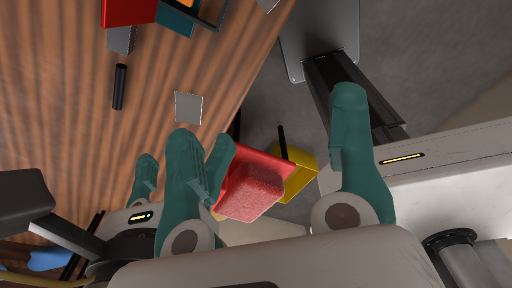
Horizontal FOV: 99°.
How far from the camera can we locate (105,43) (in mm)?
541

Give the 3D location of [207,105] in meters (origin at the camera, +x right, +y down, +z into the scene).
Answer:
(-0.146, -0.116, 0.665)

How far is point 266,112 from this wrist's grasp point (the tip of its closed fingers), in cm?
163.7

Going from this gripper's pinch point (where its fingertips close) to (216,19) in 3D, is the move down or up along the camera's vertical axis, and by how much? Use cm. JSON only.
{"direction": "up", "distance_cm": 27.6}

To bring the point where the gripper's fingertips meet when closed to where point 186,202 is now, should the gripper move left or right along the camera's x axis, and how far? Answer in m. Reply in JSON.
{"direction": "left", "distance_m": 0.030}

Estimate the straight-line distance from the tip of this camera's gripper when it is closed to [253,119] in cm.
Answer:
167.2

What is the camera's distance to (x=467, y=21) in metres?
1.326

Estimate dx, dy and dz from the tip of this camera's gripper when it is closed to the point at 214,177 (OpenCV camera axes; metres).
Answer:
(-0.036, 0.039, 0.056)

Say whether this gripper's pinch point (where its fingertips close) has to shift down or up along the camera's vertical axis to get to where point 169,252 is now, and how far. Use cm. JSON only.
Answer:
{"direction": "down", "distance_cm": 4.7}

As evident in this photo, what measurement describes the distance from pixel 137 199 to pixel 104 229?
1.44 inches

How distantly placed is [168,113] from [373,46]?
1.365 m

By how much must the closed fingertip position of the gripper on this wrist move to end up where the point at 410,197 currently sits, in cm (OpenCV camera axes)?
(22.4, 9.1, 20.1)

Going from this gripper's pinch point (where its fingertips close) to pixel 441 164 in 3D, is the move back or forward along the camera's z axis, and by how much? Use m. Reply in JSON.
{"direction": "forward", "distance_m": 0.179}

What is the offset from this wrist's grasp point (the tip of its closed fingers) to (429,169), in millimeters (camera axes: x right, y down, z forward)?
(236, 47, 181)

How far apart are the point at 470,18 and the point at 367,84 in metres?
1.055

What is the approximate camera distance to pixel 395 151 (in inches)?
13.31

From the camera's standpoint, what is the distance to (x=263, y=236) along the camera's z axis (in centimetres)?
258.5

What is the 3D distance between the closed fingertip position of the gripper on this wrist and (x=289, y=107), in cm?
163.4

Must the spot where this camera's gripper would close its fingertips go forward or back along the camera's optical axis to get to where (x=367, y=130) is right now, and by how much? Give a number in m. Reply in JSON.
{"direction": "back", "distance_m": 0.037}

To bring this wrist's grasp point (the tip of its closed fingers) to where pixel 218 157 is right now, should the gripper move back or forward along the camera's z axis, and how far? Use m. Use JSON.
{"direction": "forward", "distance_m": 0.072}
